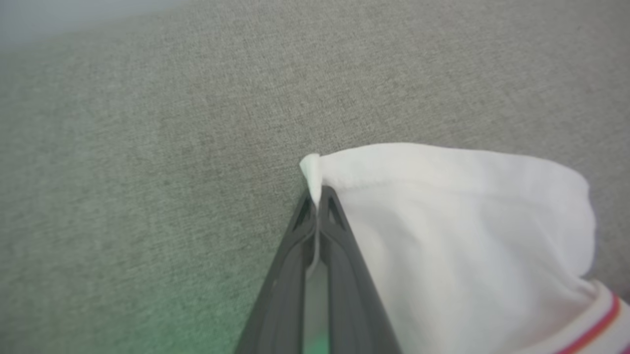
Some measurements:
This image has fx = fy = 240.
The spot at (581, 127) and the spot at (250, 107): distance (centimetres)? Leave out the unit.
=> 15.4
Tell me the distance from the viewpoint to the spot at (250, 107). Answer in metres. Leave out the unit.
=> 0.102
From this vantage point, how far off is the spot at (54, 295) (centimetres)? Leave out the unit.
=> 7.5
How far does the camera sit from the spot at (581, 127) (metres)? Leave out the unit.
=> 0.106
